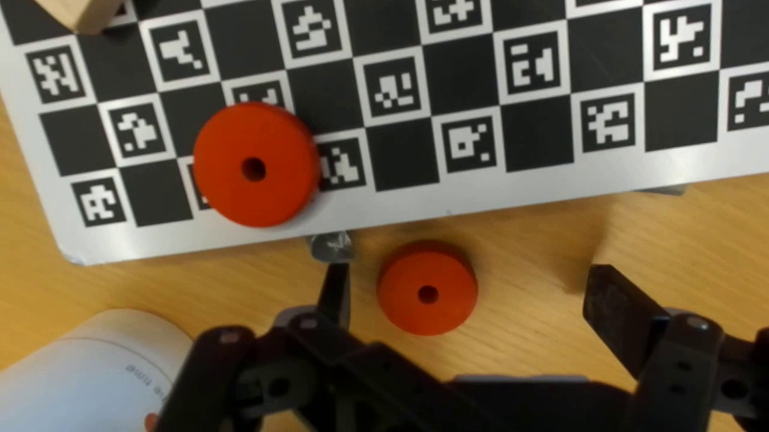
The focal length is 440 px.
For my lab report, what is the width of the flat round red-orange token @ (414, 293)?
3.6 cm
